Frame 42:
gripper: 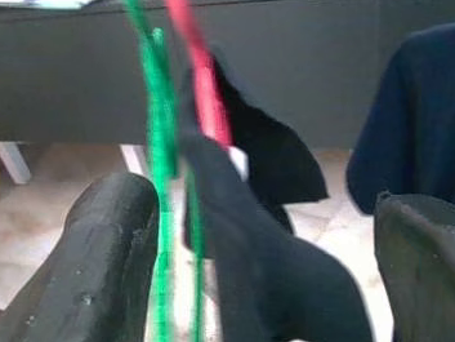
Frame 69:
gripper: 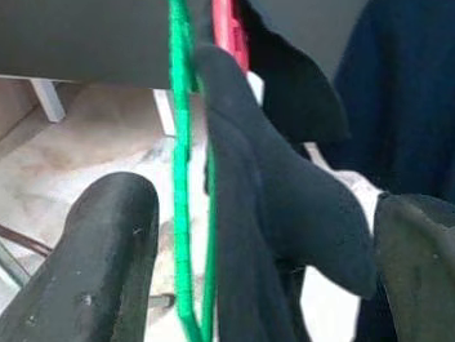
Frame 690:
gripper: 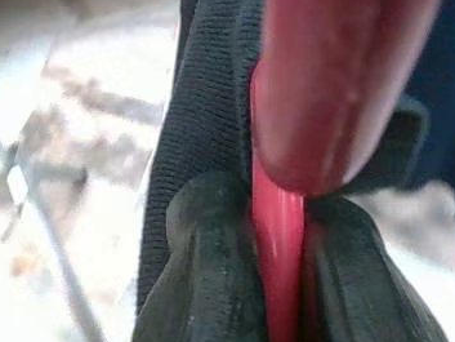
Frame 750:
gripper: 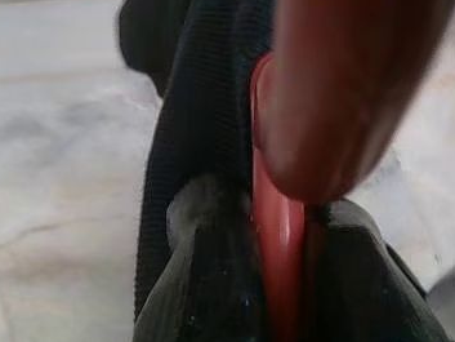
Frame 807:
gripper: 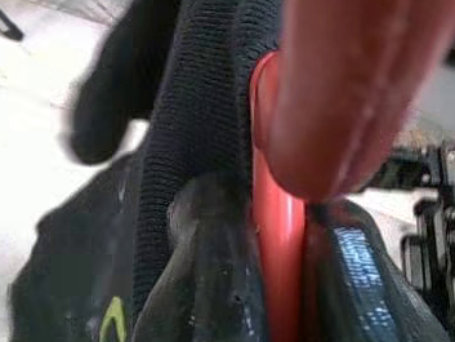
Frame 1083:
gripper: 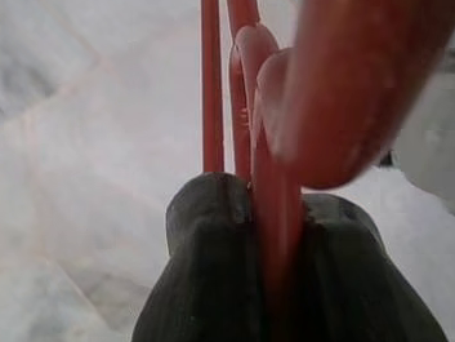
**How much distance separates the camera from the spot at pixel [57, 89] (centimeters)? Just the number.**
72.8

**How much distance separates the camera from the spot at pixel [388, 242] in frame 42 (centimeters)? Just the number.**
9.7

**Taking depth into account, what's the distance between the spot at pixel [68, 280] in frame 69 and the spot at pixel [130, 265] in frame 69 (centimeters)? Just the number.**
1.0

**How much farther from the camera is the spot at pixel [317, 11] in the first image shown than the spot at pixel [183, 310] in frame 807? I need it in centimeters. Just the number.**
79.1

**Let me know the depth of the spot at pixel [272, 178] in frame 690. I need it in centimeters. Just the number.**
7.4

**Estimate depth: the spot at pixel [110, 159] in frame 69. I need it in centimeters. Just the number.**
142.8

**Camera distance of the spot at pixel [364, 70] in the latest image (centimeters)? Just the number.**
7.0

